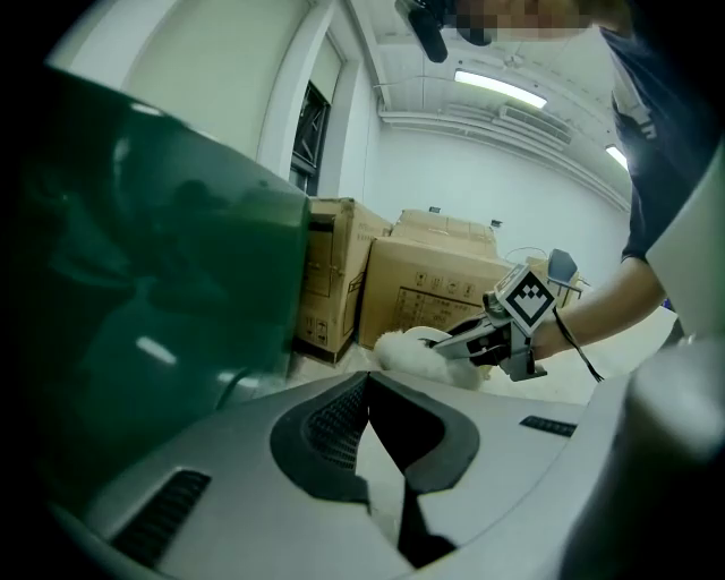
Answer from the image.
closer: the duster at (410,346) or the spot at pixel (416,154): The duster at (410,346)
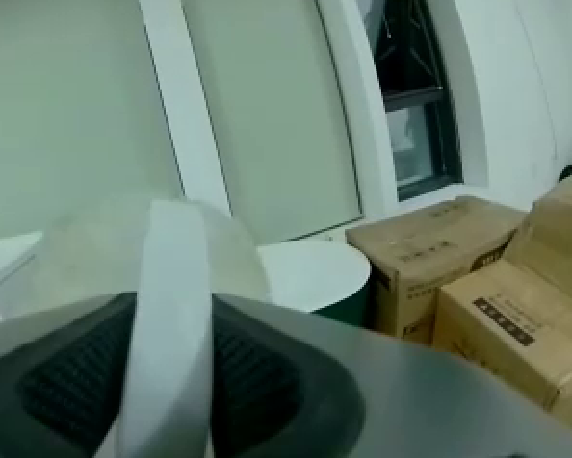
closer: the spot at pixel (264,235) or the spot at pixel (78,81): The spot at pixel (78,81)
